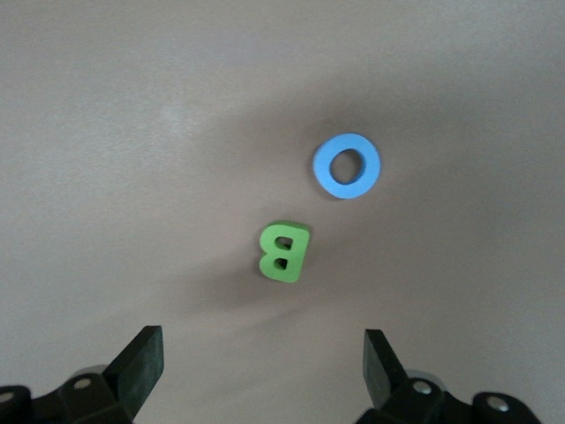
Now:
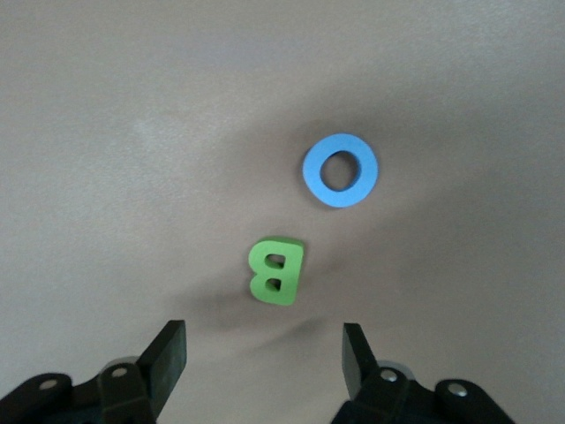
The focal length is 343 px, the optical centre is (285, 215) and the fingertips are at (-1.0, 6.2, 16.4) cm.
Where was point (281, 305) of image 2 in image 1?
[285, 282]
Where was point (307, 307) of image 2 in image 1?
[310, 284]
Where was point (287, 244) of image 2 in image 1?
[295, 228]
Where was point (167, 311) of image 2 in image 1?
[172, 291]
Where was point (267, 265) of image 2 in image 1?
[275, 246]
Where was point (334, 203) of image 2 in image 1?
[339, 195]
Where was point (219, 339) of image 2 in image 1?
[226, 314]
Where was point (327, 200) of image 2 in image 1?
[334, 192]
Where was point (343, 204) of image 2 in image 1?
[348, 196]
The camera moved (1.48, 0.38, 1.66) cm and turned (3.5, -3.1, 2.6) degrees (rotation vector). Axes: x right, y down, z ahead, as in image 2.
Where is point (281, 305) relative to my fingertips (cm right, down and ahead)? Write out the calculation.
In image 1: (285, 282)
Lens distortion: small
Corrected for the turn = (285, 282) rotated by (-3.5, 3.1, -2.6) degrees = (307, 304)
Parallax in x = 307 - 281 = 26 px
Pixels from centre = 307 - 285 = 22 px
Depth = (focal length * move right - pixels from centre * move ahead) / parallax = (343 * 1.48 - 22 * 1.66) / 26 = (507.64 - 36.52) / 26 = 471.12 / 26 = 18.1 cm
Right of the camera = (x - centre x) * depth / focal length = (281 - 285) * 18.1 / 343 = -0.2 cm
Down from the camera = (y - centre y) * depth / focal length = (305 - 215) * 18.1 / 343 = 4.7 cm
Offset = (right, down, depth) - fingertips = (-0.2, 4.7, 18.1) - (-1.0, 6.2, 16.4) = (0.8, -1.5, 1.7) cm
Between the fingers? no
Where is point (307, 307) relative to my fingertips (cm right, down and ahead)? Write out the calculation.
In image 1: (310, 284)
Lens distortion: small
Corrected for the turn = (310, 284) rotated by (-3.5, 3.1, -2.6) degrees = (333, 305)
Parallax in x = 333 - 307 = 26 px
Pixels from centre = 333 - 285 = 48 px
Depth = (focal length * move right - pixels from centre * move ahead) / parallax = (343 * 1.48 - 48 * 1.66) / 26 = (507.64 - 79.68) / 26 = 427.96 / 26 = 16.5 cm
Right of the camera = (x - centre x) * depth / focal length = (307 - 285) * 16.5 / 343 = 1.1 cm
Down from the camera = (y - centre y) * depth / focal length = (307 - 215) * 16.5 / 343 = 4.4 cm
Offset = (right, down, depth) - fingertips = (1.1, 4.4, 16.5) - (-1.0, 6.2, 16.4) = (2.1, -1.8, 0.1) cm
Between the fingers? maybe
